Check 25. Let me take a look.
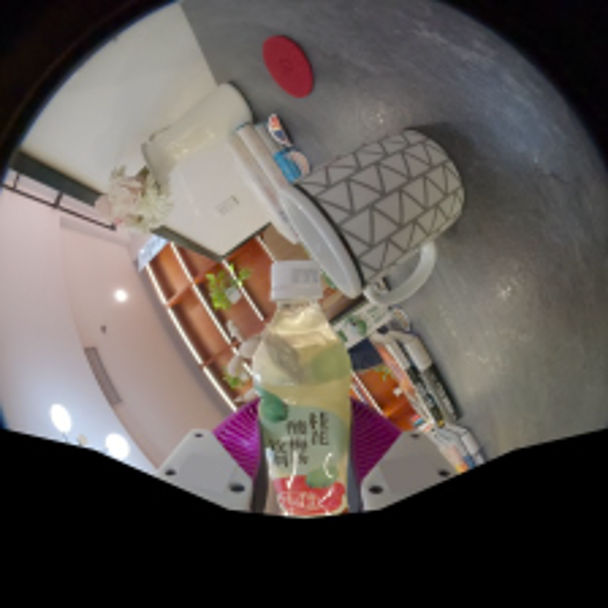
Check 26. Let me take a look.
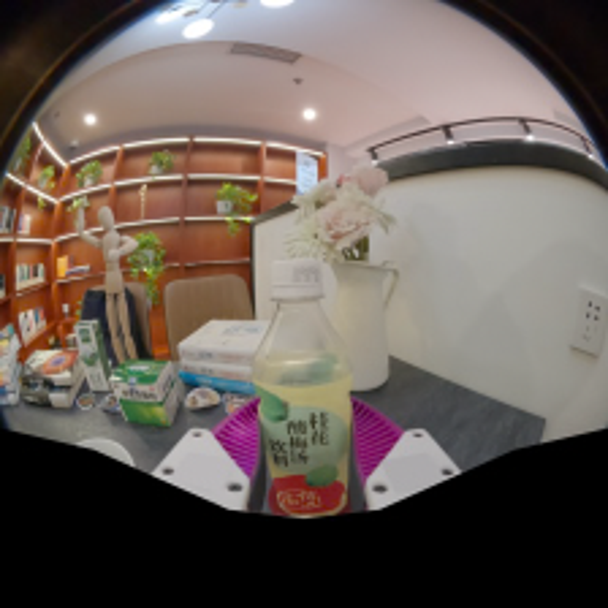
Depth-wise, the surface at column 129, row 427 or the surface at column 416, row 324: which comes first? The surface at column 129, row 427
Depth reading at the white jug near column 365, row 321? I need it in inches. 13.7 inches
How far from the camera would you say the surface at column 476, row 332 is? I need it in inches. 12.5 inches
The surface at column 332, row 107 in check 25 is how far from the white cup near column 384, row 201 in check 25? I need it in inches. 5.7 inches
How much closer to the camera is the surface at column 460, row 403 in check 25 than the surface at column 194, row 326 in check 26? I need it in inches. 22.1 inches
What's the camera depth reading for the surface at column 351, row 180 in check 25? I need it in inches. 4.0 inches
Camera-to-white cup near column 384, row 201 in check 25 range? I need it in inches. 4.0 inches
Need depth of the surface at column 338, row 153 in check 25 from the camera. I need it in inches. 8.8 inches
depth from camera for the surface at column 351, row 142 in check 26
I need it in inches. 91.4 inches
